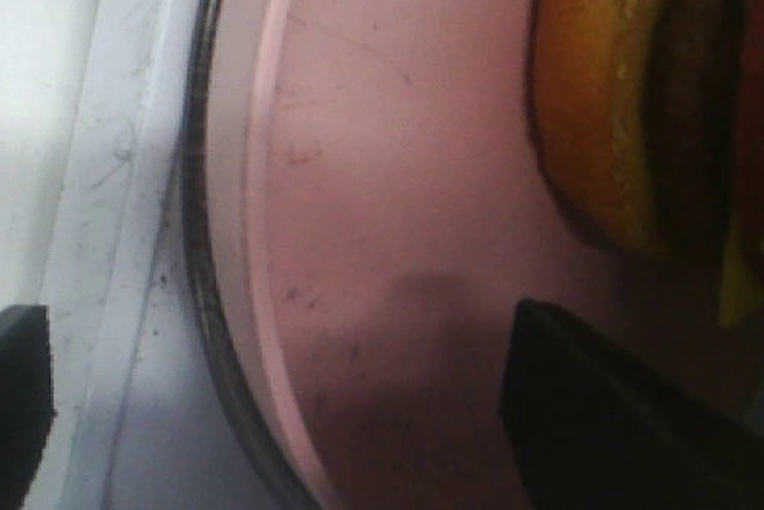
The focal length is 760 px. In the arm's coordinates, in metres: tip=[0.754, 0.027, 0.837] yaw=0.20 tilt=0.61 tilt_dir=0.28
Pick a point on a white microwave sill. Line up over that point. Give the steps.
White microwave sill: pixel (134, 205)
Spot straight below the gripper: (195, 294)
Gap right in the image ≈ -0.010 m
Gap up in the image ≈ 0.018 m
Image right, in the arm's axes = (cos(yaw), sin(yaw)) = (cos(0.20), sin(0.20)) = (0.980, 0.199)
Image up, in the arm's axes = (-sin(yaw), cos(yaw)) = (-0.199, 0.980)
Move = gap right × image right + gap up × image up = -0.010 × (0.980, 0.199) + 0.018 × (-0.199, 0.980) = (-0.013, 0.016) m
Goal = tip + move = (0.754, 0.027) + (-0.013, 0.016) = (0.741, 0.043) m
Distance to move = √((-0.013)² + 0.016²) = 0.021 m
Already lined up (within 0.02 m)? 0.021 ≥ 0.02, so no
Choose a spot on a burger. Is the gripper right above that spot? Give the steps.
Burger: pixel (648, 51)
Spot straight below the gripper: (195, 294)
Gap right in the image ≈ 0.085 m
Gap up in the image ≈ 0.041 m
Image right, in the arm's axes = (cos(yaw), sin(yaw)) = (cos(0.20), sin(0.20)) = (0.980, 0.199)
Image up, in the arm's axes = (-sin(yaw), cos(yaw)) = (-0.199, 0.980)
Move = gap right × image right + gap up × image up = 0.085 × (0.980, 0.199) + 0.041 × (-0.199, 0.980) = (0.075, 0.057) m
Goal = tip + move = (0.754, 0.027) + (0.075, 0.057) = (0.829, 0.084) m
Distance to move = √(0.075² + 0.057²) = 0.094 m
Lined up (within 0.02 m)? 0.094 ≥ 0.02, so no
